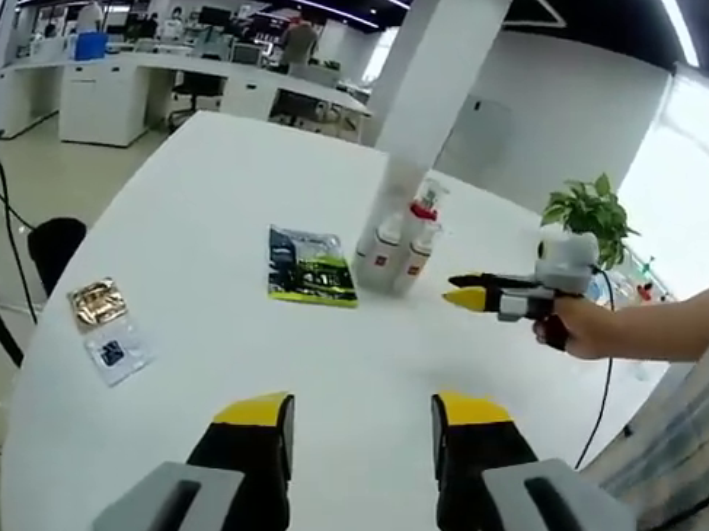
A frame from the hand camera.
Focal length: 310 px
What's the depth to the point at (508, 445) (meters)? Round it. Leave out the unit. 0.07
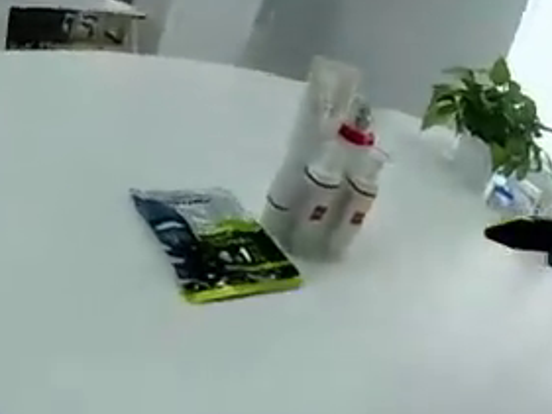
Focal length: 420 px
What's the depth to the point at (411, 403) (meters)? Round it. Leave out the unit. 0.30
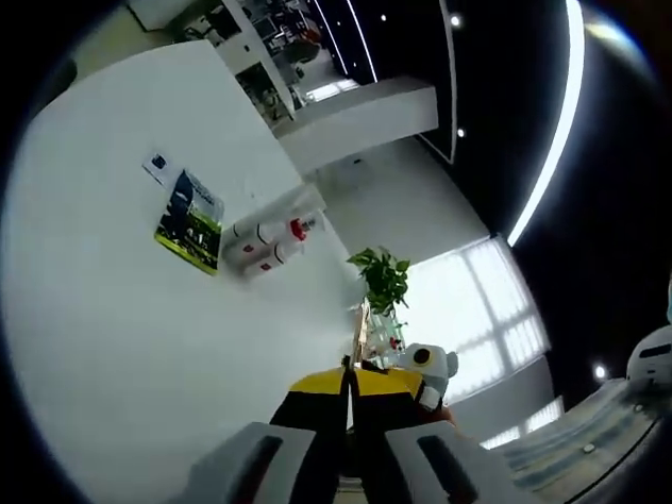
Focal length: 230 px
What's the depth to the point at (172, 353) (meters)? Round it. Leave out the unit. 0.18
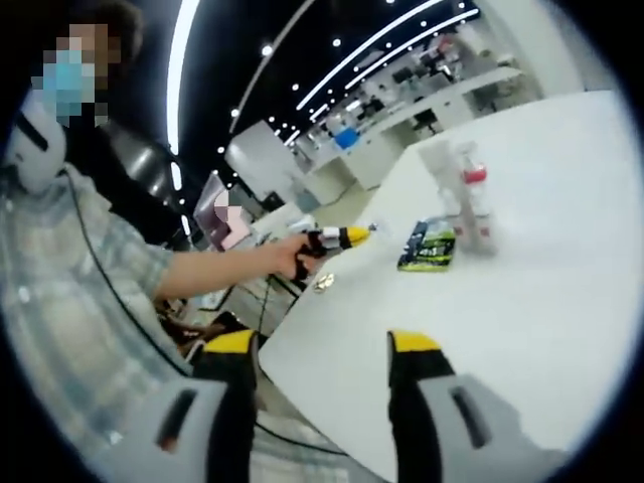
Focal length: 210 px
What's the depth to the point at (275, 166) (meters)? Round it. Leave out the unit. 4.39
